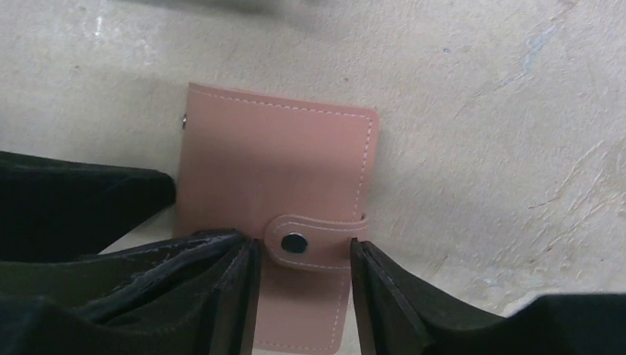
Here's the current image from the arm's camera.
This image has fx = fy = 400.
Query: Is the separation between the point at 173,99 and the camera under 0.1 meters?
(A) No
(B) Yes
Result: (A)
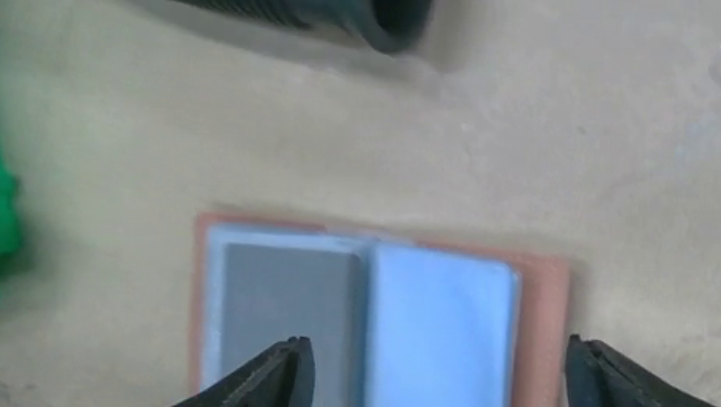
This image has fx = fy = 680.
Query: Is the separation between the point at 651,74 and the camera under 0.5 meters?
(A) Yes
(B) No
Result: (A)
